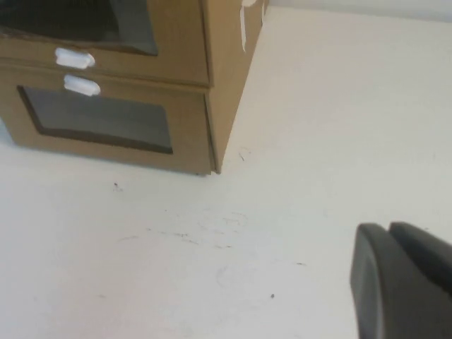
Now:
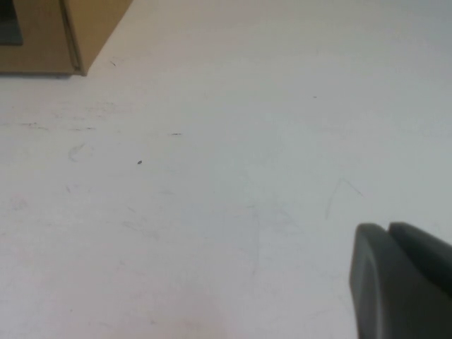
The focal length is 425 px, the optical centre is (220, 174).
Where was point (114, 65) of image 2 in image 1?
[243, 159]
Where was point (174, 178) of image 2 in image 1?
[300, 319]
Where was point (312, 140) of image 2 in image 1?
hidden
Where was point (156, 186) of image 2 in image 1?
[286, 326]
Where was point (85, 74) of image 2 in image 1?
[219, 172]
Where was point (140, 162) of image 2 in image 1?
[272, 295]
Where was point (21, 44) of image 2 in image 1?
[172, 153]
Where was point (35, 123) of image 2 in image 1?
[186, 235]
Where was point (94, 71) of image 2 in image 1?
[226, 166]
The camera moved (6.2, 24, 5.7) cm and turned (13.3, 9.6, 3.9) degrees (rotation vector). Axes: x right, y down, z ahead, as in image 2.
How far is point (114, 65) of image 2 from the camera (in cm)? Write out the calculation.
In image 1: (243, 159)
Lens distortion: small
Corrected for the turn = (243, 159) rotated by (-13.3, -9.6, -3.9) degrees = (173, 260)
Parallax in y = 260 - 65 = 195 px
Pixels from centre = 260 - 174 = 86 px
Depth = (focal length * move down - pixels from centre * move ahead) / parallax = (425 * 24 - 86 * 5.7) / 195 = (10200 - 490.2) / 195 = 9709.8 / 195 = 49.8 cm
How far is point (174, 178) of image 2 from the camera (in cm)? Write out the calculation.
In image 1: (300, 319)
Lens distortion: small
Corrected for the turn = (300, 319) rotated by (-13.3, -9.6, -3.9) degrees = (247, 432)
Parallax in y = 432 - 178 = 254 px
Pixels from centre = 432 - 174 = 258 px
Depth = (focal length * move down - pixels from centre * move ahead) / parallax = (425 * 24 - 258 * 5.7) / 254 = (10200 - 1470.6) / 254 = 8729.4 / 254 = 34.4 cm
